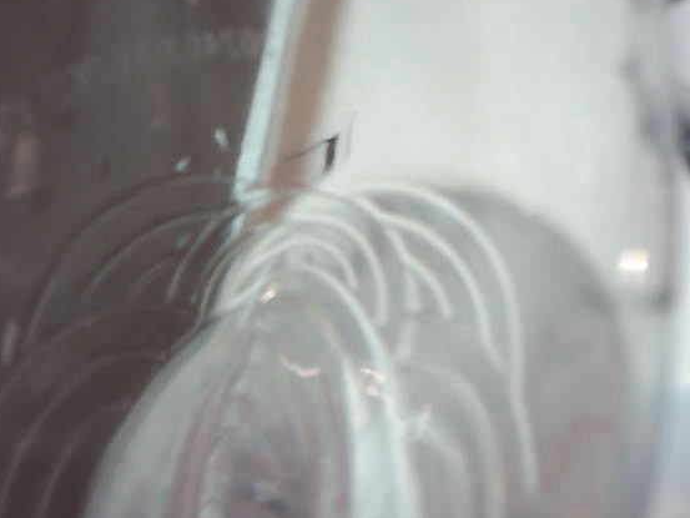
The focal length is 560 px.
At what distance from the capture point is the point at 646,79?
0.182 m

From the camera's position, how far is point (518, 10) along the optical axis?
247 mm

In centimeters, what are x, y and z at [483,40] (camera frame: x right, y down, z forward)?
(6.5, -10.3, 26.4)

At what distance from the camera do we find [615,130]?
0.187 meters

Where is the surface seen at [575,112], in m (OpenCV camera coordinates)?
(0.084, -0.053, 0.204)

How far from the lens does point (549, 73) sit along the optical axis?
221 mm

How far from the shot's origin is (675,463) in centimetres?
14.5

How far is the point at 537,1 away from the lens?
0.238 meters

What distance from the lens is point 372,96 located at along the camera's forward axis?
346 millimetres

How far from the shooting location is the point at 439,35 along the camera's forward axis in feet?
0.979

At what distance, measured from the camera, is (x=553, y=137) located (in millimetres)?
211

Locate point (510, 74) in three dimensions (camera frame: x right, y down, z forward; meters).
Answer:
(0.071, -0.079, 0.240)
